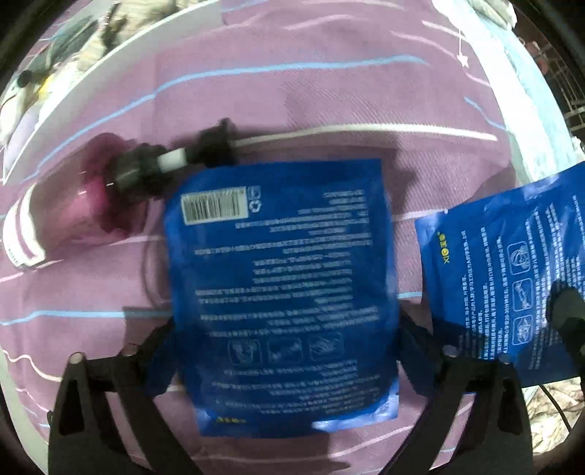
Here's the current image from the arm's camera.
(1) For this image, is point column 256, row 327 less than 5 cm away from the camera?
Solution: no
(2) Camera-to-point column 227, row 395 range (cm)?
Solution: Looks like 8.2 cm.
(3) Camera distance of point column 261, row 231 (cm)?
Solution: The camera is 8.5 cm from point column 261, row 231.
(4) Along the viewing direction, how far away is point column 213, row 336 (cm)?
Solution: The camera is 8.3 cm from point column 213, row 336.
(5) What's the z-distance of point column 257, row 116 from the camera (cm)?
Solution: Its depth is about 10.2 cm.
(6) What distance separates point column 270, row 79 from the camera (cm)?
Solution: Maybe 10.4 cm.
